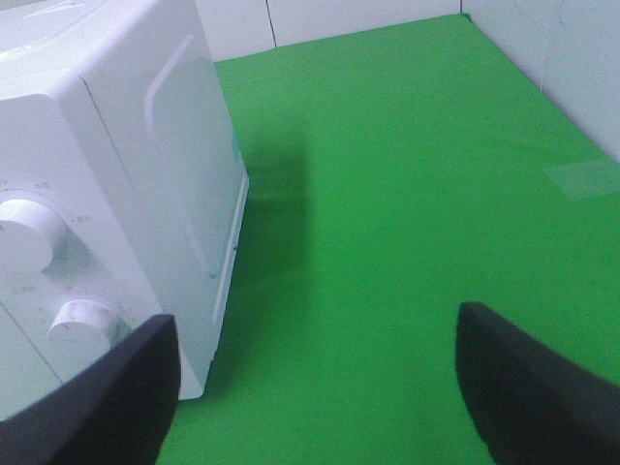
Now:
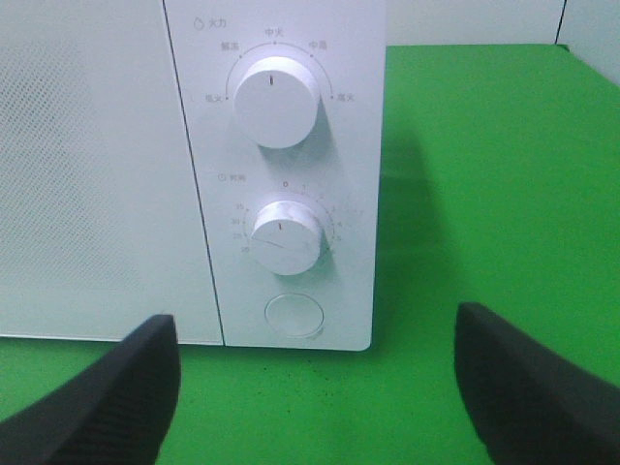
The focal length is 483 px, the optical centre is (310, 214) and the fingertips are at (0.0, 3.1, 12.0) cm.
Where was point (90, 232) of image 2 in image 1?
out of view
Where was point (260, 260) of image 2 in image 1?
[64, 352]
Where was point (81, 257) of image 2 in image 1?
out of view
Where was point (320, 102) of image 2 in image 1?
[62, 226]
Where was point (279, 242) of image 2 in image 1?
[72, 338]
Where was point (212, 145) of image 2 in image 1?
out of view
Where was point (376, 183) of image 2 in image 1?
[141, 274]
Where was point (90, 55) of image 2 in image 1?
out of view
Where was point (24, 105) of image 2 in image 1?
out of view
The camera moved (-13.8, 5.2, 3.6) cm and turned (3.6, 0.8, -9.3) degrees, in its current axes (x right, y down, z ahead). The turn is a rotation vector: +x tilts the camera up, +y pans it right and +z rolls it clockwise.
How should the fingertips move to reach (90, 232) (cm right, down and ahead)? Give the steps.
Same point in image 1: out of view, so can't triangulate
Depth ≈ 26.9 cm
Right of the camera = (x - centre x) · depth / focal length = (90 - 310) · 26.9 / 483 = -12.3 cm
Down from the camera = (y - centre y) · depth / focal length = (232 - 214) · 26.9 / 483 = 1.0 cm
Offset = (right, down, depth) - fingertips = (-12.3, 1.0, 26.9) - (0.0, 3.1, 12.0) = (-12.3, -2.1, 14.9) cm
Between the fingers? no
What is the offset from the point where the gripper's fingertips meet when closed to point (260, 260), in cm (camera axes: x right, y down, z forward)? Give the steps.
Same point in image 1: (64, 352)
Lens distortion: small
With the camera's turn undone = (64, 352) rotated by (-3.6, -0.8, 9.3) degrees = (29, 343)
Shift in x = 29 - 260 = -231 px
Pixels from centre = 29 - 310 = -281 px
Depth = (focal length · move right - pixels from centre · move ahead) / shift = (483 · (-13.8) - (-281) · 3.6) / (-231) = (-6665.4 - (-1011.6)) / (-231) = -5653.8 / (-231) = 24.5 cm
Right of the camera = (x - centre x) · depth / focal length = (260 - 310) · 24.5 / 483 = -2.5 cm
Down from the camera = (y - centre y) · depth / focal length = (260 - 214) · 24.5 / 483 = 2.3 cm
Offset = (right, down, depth) - fingertips = (-2.5, 2.3, 24.5) - (0.0, 3.1, 12.0) = (-2.5, -0.8, 12.5) cm
Between the fingers? no
